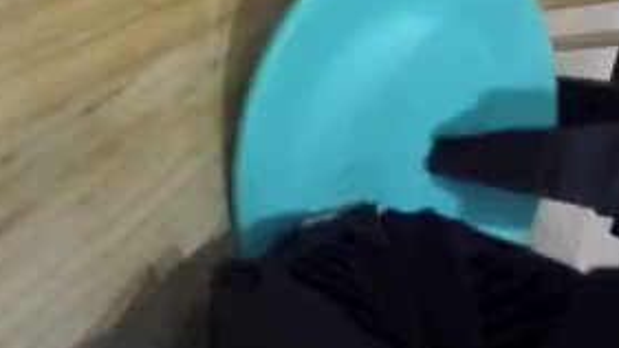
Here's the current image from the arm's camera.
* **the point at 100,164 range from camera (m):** 0.137
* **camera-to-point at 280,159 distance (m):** 0.187
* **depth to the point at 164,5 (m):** 0.155
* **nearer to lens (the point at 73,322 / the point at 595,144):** point at 73,322
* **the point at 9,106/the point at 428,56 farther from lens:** point at 428,56
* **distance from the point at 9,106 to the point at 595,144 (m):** 0.151
